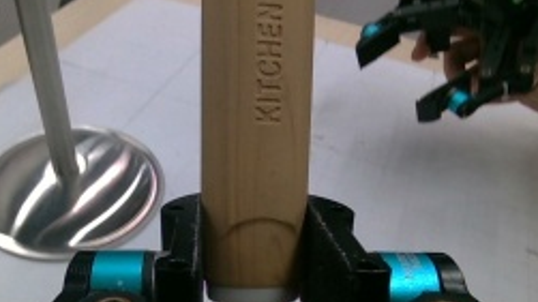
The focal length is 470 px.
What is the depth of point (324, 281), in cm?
8.5
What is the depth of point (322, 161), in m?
0.412
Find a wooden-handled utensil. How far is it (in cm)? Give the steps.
Location: (256, 116)
Edges: (202, 130), (309, 130)
Apparent size = 309 - 202 = 107 px
Physical size ~ 2.1 cm
Depth = focal length * physical size / apparent size = 470 * 2.1 / 107 = 9.2 cm
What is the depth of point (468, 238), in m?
0.363
